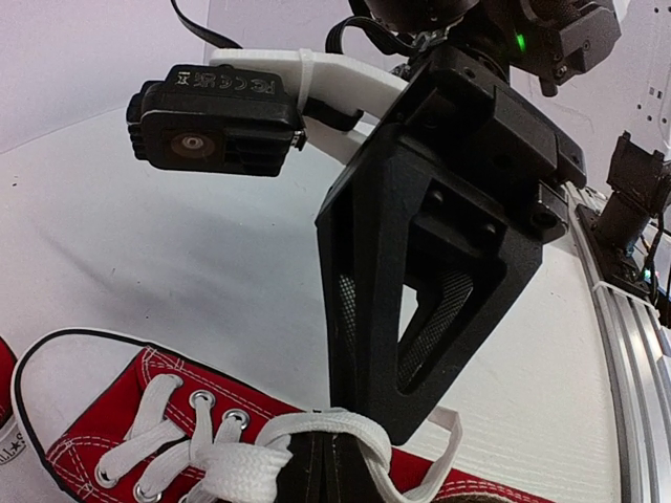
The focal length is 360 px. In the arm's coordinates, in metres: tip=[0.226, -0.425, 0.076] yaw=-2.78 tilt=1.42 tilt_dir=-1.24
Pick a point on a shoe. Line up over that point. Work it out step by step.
Shoe: pixel (127, 419)
Where the gripper would land: (298, 492)
Error right in the image ~ -0.070 m
Error up in the image ~ 0.004 m
Image right, in the arm's axes = (cos(yaw), sin(yaw)) = (cos(-2.78), sin(-2.78)) = (-0.935, -0.354)
Image up, in the arm's axes = (-sin(yaw), cos(yaw)) = (0.354, -0.935)
Move = error right * image right + error up * image up = -0.070 * (-0.935, -0.354) + 0.004 * (0.354, -0.935) = (0.067, 0.021) m
New position = tip + move = (0.226, -0.425) + (0.067, 0.021) = (0.293, -0.404) m
Distance to move = sqrt(0.067**2 + 0.021**2) = 0.070 m
Lined up to begin with (within 0.02 m)? 0.070 >= 0.02, so no
